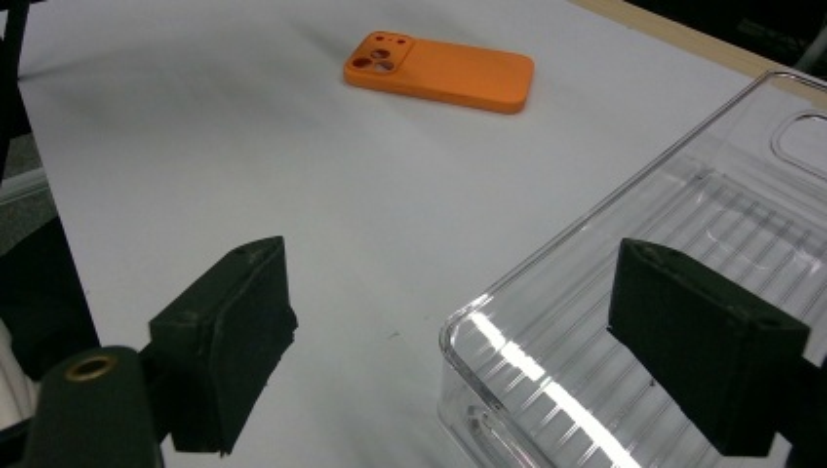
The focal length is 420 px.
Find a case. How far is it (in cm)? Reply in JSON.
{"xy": [449, 69], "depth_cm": 34.4}
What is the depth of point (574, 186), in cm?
27.7
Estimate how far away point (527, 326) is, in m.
0.214
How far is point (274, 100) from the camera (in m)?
0.336
